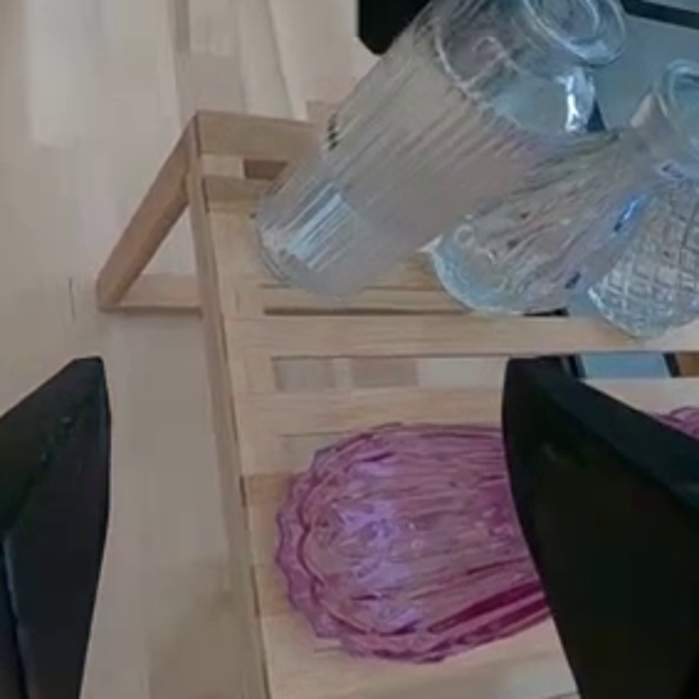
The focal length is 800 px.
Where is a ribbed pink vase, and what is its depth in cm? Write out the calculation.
Location: (408, 569)
Endpoints: (369, 430), (433, 661)
Span in pixels = sqrt((433 - 369)^2 + (661 - 430)^2) = 240 px
Real span ≈ 6.7 cm
Depth = focal length * real span / span in pixels = 800 * 6.7 / 240 = 22.3 cm
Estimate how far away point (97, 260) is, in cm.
45.1
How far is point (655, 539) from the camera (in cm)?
7.0
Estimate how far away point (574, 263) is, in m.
0.276
